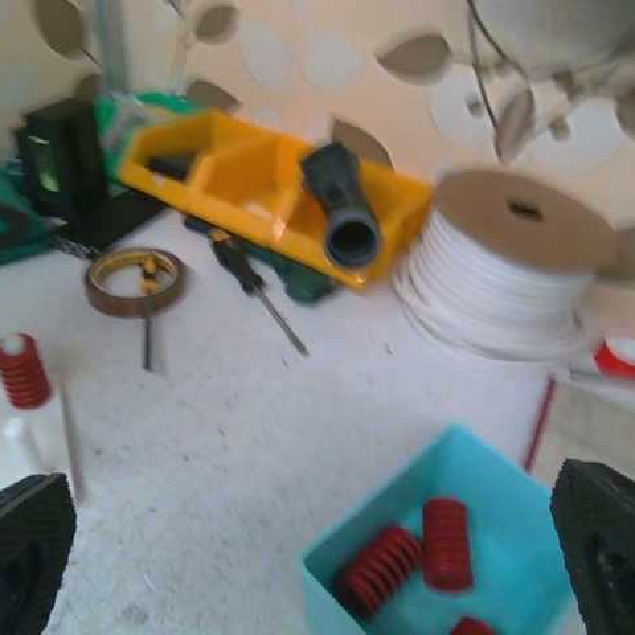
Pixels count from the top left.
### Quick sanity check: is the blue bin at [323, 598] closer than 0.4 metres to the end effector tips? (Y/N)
Y

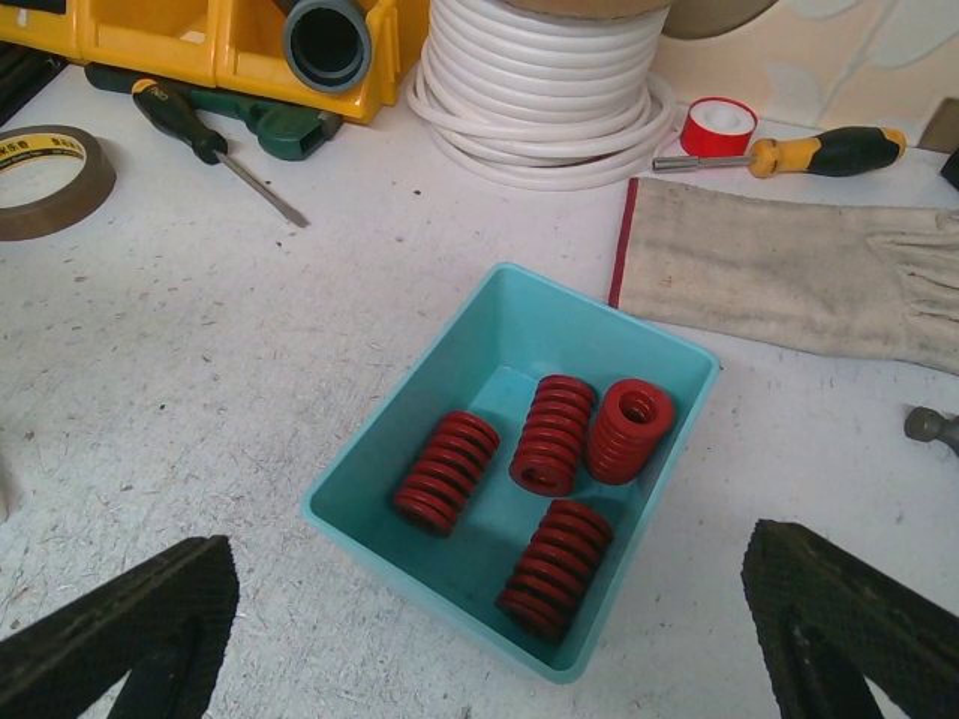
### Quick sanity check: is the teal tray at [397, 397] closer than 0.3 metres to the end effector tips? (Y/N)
Y

